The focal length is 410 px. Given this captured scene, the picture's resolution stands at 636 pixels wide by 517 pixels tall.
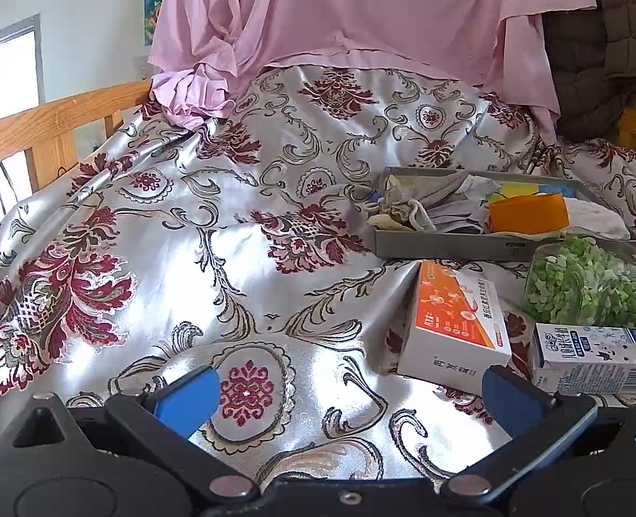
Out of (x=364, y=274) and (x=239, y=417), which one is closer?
(x=239, y=417)

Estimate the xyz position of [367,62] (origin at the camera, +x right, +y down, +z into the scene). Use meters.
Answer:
(0.107, -0.453, 0.859)

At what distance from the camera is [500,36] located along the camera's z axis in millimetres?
838

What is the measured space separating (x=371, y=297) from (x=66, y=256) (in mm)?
277

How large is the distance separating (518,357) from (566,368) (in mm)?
47

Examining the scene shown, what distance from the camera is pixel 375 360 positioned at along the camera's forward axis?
0.303 metres

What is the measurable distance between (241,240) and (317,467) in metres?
0.255

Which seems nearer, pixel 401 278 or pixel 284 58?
pixel 401 278

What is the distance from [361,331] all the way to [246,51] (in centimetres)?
98.4

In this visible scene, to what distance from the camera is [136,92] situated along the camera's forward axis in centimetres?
79.5

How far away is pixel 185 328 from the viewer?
31.3cm

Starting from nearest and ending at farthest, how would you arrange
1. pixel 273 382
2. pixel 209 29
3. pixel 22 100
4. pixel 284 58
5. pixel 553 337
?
pixel 273 382 → pixel 553 337 → pixel 284 58 → pixel 209 29 → pixel 22 100

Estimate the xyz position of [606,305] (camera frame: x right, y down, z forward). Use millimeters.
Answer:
(274, 43, 315)

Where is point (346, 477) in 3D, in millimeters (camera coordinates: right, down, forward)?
(14, 118, 197)

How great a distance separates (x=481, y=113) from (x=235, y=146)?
0.489m

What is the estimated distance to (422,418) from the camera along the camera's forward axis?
0.246 meters

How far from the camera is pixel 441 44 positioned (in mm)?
1038

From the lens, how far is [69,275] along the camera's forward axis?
29.5 cm

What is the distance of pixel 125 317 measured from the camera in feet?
0.937

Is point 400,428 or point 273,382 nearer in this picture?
point 400,428

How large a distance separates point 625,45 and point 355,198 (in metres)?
0.690

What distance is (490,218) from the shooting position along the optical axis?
1.494 ft

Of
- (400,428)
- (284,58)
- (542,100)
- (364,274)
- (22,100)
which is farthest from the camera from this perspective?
(22,100)
